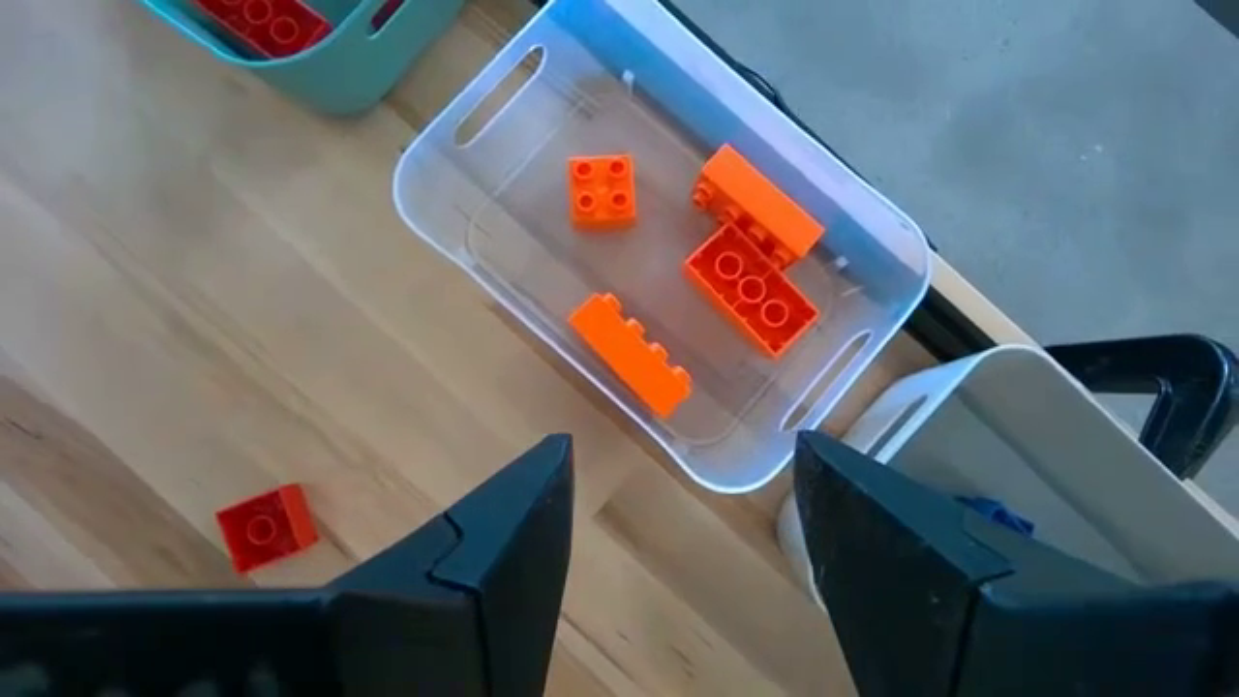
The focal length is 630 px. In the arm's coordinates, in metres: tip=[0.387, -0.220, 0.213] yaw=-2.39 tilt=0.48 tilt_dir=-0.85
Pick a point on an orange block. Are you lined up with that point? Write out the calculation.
Orange block: at (661, 380)
Going straight down, the gripper lands at: (646, 437)
Offset right in the picture ≈ 0.005 m
Offset up in the picture ≈ 0.026 m
Picture right, in the arm's axes = (cos(yaw), sin(yaw)) = (cos(-2.39), sin(-2.39)) = (-0.731, -0.683)
Picture up, in the arm's axes = (-sin(yaw), cos(yaw)) = (0.683, -0.731)
Move = offset right × picture right + offset up × picture up = 0.005 × (-0.731, -0.683) + 0.026 × (0.683, -0.731) = (0.014, -0.022) m
New position = tip + move = (0.387, -0.220) + (0.014, -0.022) = (0.401, -0.242) m
Distance to move = √(0.014² + (-0.022)²) = 0.026 m
Lined up (within 0.02 m)? 0.026 ≥ 0.02, so no
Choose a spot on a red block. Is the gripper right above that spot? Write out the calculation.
Red block: at (268, 521)
Going straight down, the gripper lands at: (646, 437)
Offset right in the picture ≈ -0.180 m
Offset up in the picture ≈ -0.040 m
Picture right, in the arm's axes = (cos(yaw), sin(yaw)) = (cos(-2.39), sin(-2.39)) = (-0.731, -0.683)
Picture up, in the arm's axes = (-sin(yaw), cos(yaw)) = (0.683, -0.731)
Move = offset right × picture right + offset up × picture up = -0.180 × (-0.731, -0.683) + (-0.040) × (0.683, -0.731) = (0.104, 0.152) m
New position = tip + move = (0.387, -0.220) + (0.104, 0.152) = (0.491, -0.068) m
Distance to move = √(0.104² + 0.152²) = 0.184 m
Lined up (within 0.02 m)? 0.184 ≥ 0.02, so no
